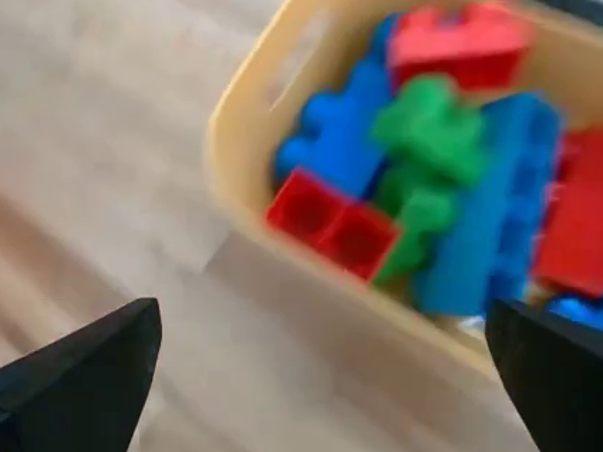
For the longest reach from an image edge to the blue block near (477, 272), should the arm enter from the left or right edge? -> Left.
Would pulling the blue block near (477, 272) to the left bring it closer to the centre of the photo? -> Yes.
